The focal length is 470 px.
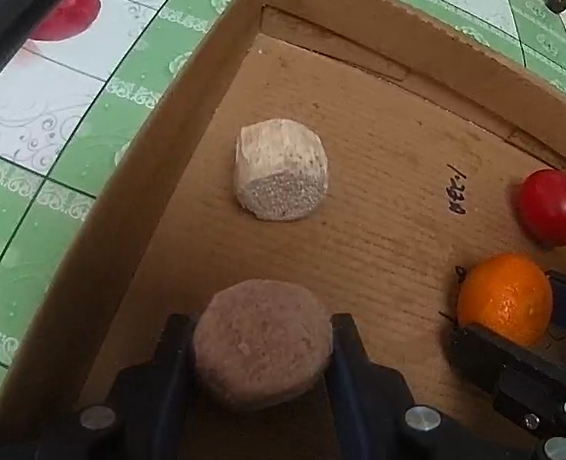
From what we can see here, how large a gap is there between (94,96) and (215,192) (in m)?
0.059

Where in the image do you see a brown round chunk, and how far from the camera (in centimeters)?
[263, 357], 9.9 centimeters

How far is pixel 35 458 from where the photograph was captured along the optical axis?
0.064 metres

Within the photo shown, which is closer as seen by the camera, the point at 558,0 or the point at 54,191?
the point at 54,191

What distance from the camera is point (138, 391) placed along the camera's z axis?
8.7 cm

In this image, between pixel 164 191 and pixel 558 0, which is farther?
pixel 558 0

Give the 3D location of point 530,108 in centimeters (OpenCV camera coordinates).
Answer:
(11.0, -5.2, 18.3)

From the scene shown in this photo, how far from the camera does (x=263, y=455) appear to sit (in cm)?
11.8

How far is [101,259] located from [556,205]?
15.9 cm

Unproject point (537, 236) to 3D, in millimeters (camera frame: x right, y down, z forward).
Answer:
(102, 4, 171)

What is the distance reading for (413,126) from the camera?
0.616ft

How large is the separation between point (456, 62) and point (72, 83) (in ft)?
0.499

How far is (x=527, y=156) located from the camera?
0.202m

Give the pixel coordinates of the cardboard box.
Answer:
(419, 38)

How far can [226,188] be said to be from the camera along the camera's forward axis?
152 mm

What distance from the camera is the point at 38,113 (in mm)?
147

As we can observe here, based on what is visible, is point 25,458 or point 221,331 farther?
point 221,331

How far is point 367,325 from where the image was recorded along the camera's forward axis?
0.466ft

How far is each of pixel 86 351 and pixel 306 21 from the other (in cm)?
14.9
